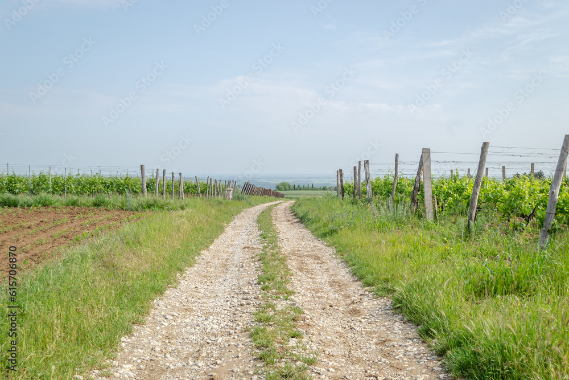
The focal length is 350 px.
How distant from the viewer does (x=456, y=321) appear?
12.8ft

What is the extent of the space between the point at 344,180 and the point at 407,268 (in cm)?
2346

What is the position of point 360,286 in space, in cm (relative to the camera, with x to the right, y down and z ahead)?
(135, 171, 629)

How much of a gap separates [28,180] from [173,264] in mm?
23933

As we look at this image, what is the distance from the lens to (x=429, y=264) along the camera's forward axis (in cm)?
590

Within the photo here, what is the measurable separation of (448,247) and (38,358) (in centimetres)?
639

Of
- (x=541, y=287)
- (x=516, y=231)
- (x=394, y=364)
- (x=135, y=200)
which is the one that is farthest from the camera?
(x=135, y=200)

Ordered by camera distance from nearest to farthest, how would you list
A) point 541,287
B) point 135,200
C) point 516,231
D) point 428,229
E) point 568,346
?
1. point 568,346
2. point 541,287
3. point 516,231
4. point 428,229
5. point 135,200

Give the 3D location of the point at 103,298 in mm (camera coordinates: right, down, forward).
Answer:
(-2385, 1427, 4660)

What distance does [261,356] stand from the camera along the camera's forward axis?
3.71m

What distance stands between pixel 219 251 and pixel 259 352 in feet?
19.6

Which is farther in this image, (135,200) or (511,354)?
(135,200)

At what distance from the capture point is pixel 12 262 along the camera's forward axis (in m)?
5.31

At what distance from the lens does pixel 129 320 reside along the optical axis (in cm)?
453

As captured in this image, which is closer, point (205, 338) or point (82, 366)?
point (82, 366)

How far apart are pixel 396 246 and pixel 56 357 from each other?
6076 millimetres

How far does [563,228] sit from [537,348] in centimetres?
498

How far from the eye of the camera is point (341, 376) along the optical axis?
3.44m

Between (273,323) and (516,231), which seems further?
(516,231)

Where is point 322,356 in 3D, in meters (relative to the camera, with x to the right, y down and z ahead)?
(0.41, 1.80, 3.81)

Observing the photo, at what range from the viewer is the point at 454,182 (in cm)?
1102

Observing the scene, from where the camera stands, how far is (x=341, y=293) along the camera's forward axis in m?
6.06

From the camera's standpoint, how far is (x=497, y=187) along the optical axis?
963cm
